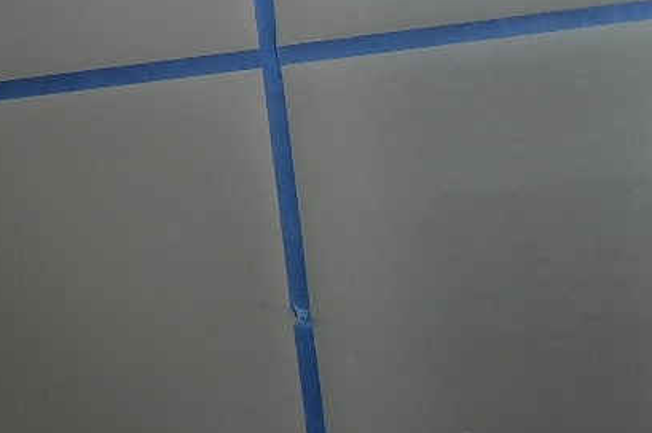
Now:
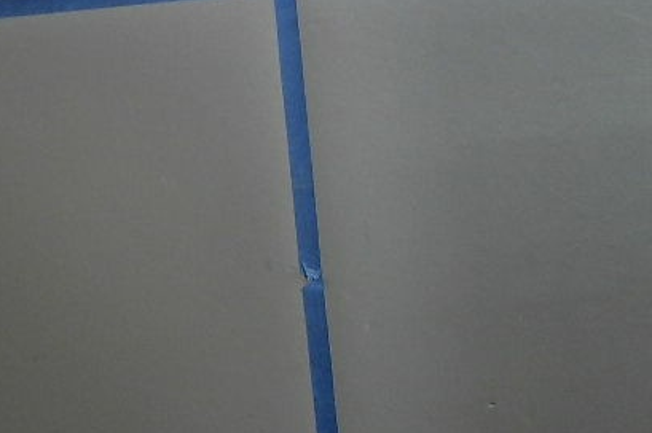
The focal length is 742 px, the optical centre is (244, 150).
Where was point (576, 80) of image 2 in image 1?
[534, 139]
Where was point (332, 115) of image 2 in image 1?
[316, 174]
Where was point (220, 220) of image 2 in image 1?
[220, 267]
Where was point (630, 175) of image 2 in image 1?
[586, 223]
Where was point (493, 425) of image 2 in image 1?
out of view
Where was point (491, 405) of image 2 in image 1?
[466, 431]
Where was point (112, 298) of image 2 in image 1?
[127, 336]
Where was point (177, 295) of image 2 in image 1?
[184, 333]
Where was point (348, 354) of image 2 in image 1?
[335, 385]
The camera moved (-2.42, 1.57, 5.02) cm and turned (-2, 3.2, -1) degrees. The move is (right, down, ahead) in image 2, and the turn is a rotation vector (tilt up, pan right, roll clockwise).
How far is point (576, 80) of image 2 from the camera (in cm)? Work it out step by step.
In image 1: (534, 139)
Lens distortion: small
With the camera's turn undone = (534, 139) rotated by (2, -3.2, 1) degrees = (488, 118)
Disparity in x = 488 − 576 = -88 px
Pixels from centre = 488 − 244 = 244 px
Depth = (focal length × move right − pixels from centre × move ahead) / disparity = (742 × (-2.42) − 244 × 5.02) / (-88) = (-1795.64 − 1224.88) / (-88) = -3020.52 / (-88) = 34.3 cm
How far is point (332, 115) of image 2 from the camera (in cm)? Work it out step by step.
In image 1: (316, 174)
Lens distortion: small
With the camera's turn undone = (316, 174) rotated by (2, -3.2, 1) degrees = (274, 149)
Disparity in x = 274 − 332 = -58 px
Pixels from centre = 274 − 244 = 30 px
Depth = (focal length × move right − pixels from centre × move ahead) / disparity = (742 × (-2.42) − 30 × 5.02) / (-58) = (-1795.64 − 150.6) / (-58) = -1946.24 / (-58) = 33.6 cm
